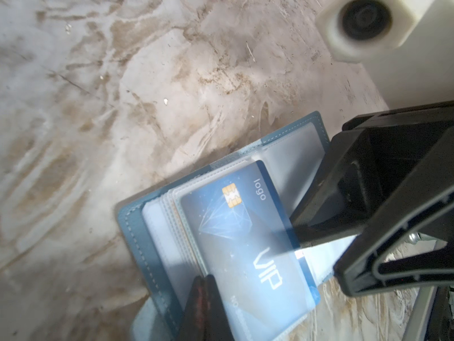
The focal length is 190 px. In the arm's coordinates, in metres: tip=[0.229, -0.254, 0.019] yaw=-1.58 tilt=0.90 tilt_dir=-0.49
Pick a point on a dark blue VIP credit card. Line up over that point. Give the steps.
Dark blue VIP credit card: at (238, 222)
Going straight down, the gripper lands at: (191, 286)
Gap right in the picture ≈ 0.017 m
Gap up in the picture ≈ 0.030 m
Picture right, in the arm's axes = (cos(yaw), sin(yaw)) = (cos(-1.58), sin(-1.58)) = (-0.009, -1.000)
Picture up, in the arm's axes = (-sin(yaw), cos(yaw)) = (1.000, -0.009)
Move = gap right · picture right + gap up · picture up = 0.017 · (-0.009, -1.000) + 0.030 · (1.000, -0.009) = (0.030, -0.017) m
New position = tip + move = (0.229, -0.254) + (0.030, -0.017) = (0.259, -0.271) m
Distance to move = √(0.030² + (-0.017)²) = 0.034 m
Lined up before the move (within 0.02 m)? 0.034 ≥ 0.02, so no
